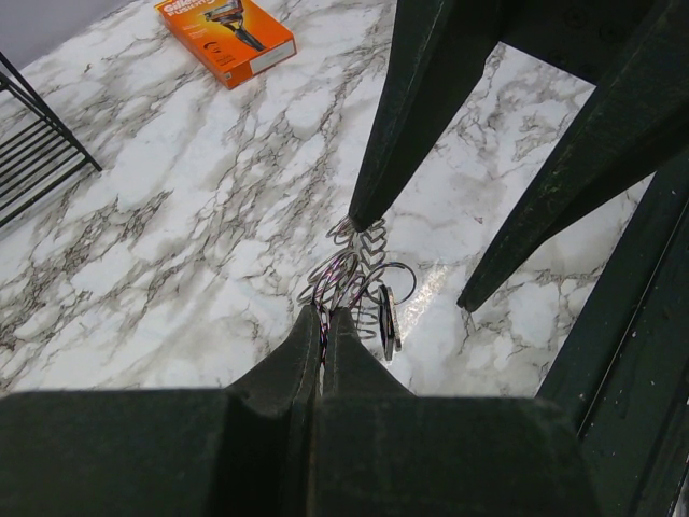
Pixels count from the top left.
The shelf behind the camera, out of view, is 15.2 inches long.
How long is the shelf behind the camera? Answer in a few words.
15.2 inches

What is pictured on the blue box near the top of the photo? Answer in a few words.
A razor, but the box is orange.

i need the depth for the tabletop at <162, 215>
Use centimeters. No need to be exact. Just the number.
41

depth of point <506, 142>
Use centimeters. No need to be exact. Just the number.
42

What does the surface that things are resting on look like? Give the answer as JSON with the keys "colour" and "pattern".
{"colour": "white and grey", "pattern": "marble"}

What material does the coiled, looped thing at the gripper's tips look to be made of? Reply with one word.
Metal

